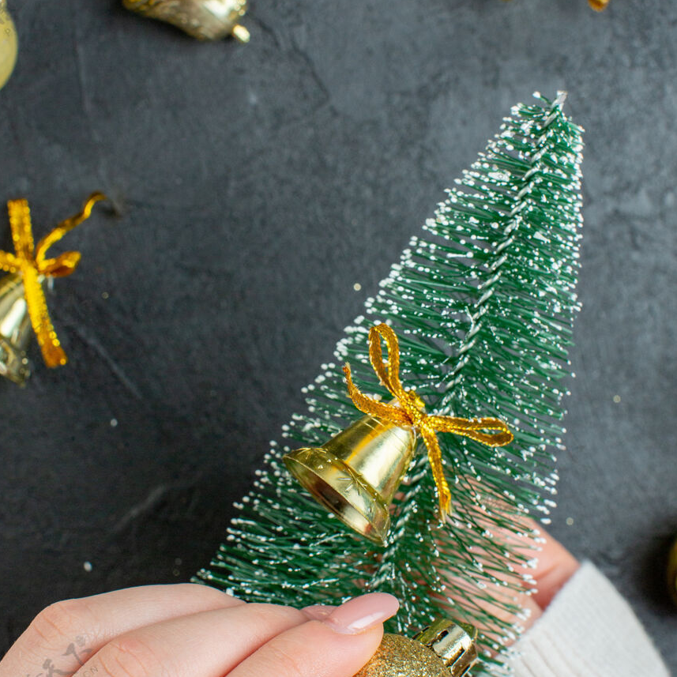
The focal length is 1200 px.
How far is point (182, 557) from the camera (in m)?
0.38
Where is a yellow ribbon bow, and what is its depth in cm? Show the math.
Position in the image: (417, 411)
Edges: (344, 363), (506, 445)
Size in pixels = sqrt((506 - 344)^2 + (445 - 363)^2) = 182 px
Real size: about 3.8 cm
Depth = focal length * real size / size in pixels = 1200 * 3.8 / 182 = 25.1 cm
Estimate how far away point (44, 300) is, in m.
0.37
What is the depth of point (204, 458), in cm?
38.4
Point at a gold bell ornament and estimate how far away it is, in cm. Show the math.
Position in the image: (383, 449)
Edges: (323, 505), (423, 406)
Size in pixels = sqrt((423 - 323)^2 + (505 - 406)^2) = 141 px
Real size: about 2.9 cm
Depth = focal length * real size / size in pixels = 1200 * 2.9 / 141 = 24.7 cm
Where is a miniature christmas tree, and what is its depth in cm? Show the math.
Position in the image: (456, 367)
Edges: (389, 623), (559, 100)
Size in pixels = sqrt((559 - 389)^2 + (623 - 100)^2) = 550 px
Real size: about 12.8 cm
Depth = focal length * real size / size in pixels = 1200 * 12.8 / 550 = 27.9 cm
